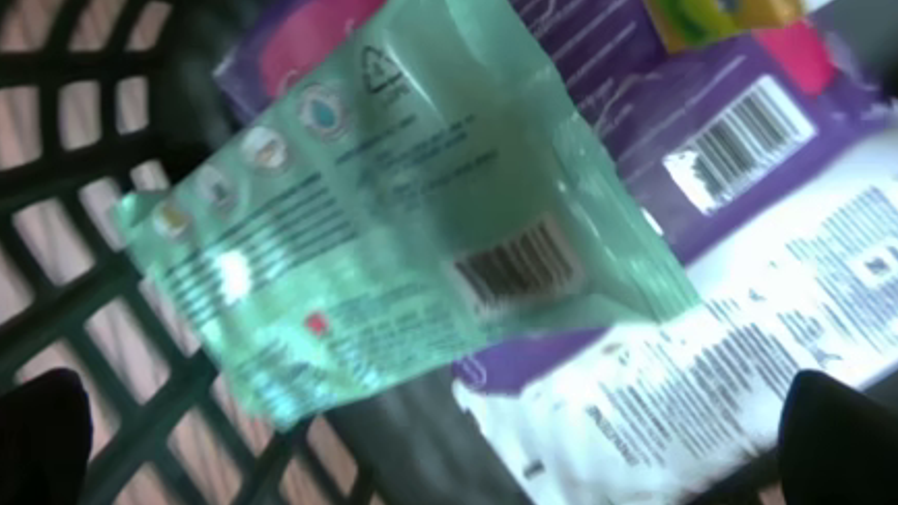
Prompt: How far is it from the fingertips to the glossy green tea packet? Report lengths in centimetres.
Response: 6.1

